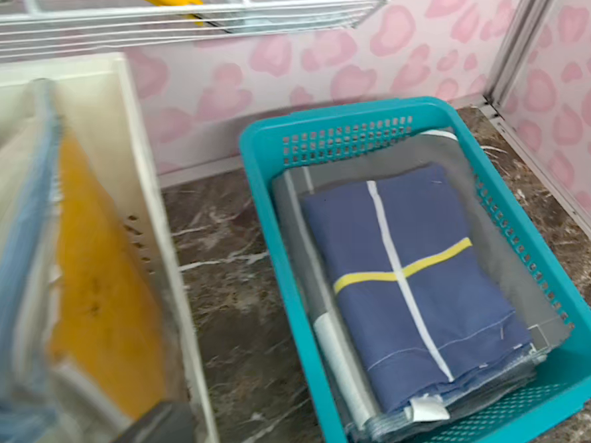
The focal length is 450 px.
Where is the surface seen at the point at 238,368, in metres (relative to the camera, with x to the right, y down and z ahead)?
(-0.046, 0.126, 0.457)

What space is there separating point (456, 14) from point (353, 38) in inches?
6.26

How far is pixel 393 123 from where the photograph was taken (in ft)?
1.67

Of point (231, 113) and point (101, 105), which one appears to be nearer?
point (101, 105)

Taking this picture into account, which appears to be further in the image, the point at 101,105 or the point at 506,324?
the point at 506,324

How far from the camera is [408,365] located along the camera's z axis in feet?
1.16

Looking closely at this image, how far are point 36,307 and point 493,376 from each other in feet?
1.05

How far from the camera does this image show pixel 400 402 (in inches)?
13.18

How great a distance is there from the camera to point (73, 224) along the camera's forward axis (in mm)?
243

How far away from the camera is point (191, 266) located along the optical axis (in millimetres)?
510

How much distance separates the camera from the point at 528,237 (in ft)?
1.37

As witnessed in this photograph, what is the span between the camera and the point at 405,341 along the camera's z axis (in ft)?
1.21

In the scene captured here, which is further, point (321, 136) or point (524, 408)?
point (321, 136)

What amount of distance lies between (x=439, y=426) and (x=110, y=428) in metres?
0.28

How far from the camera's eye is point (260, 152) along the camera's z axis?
484mm

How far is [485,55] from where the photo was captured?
64.1cm

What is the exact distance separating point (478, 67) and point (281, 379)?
51.5 centimetres

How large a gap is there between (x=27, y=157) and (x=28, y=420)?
106mm

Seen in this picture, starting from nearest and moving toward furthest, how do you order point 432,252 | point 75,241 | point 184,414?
point 184,414 → point 75,241 → point 432,252

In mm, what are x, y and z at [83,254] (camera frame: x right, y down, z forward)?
(-96, 13, 247)

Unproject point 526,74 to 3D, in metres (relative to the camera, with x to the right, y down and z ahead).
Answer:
(0.387, -0.230, 0.666)

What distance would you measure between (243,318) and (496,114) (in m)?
0.52

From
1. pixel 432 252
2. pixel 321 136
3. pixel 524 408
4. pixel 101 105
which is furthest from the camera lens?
pixel 321 136
